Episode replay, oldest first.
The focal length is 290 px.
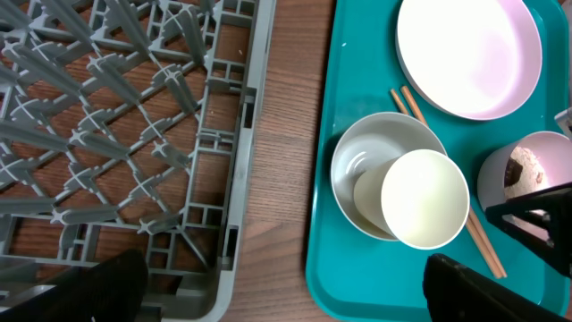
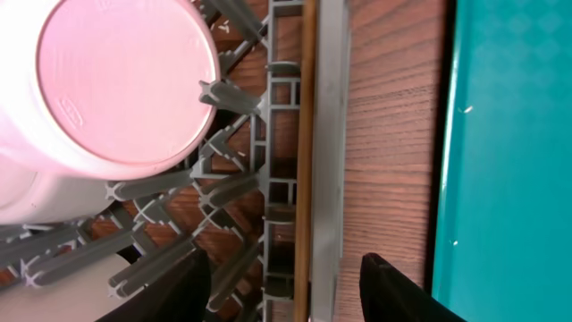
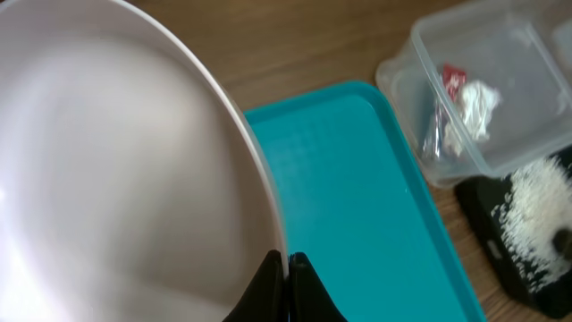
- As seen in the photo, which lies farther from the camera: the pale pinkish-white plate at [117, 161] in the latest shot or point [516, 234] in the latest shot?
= point [516, 234] in the latest shot
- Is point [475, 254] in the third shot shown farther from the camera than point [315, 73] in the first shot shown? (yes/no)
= yes
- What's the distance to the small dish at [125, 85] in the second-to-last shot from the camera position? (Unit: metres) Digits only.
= 0.126
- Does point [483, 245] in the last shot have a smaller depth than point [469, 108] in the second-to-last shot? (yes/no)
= no
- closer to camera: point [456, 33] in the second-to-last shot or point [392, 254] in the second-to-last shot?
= point [456, 33] in the second-to-last shot
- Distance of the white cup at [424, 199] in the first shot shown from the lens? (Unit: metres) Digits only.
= 0.232
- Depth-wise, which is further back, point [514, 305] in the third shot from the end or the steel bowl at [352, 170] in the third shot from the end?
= steel bowl at [352, 170] in the third shot from the end
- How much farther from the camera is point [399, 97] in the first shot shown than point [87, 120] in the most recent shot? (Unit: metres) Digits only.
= 0.190
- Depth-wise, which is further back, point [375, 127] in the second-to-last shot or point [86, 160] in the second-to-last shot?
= point [375, 127] in the second-to-last shot
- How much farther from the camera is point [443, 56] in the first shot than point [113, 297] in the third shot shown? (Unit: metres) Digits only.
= 0.200
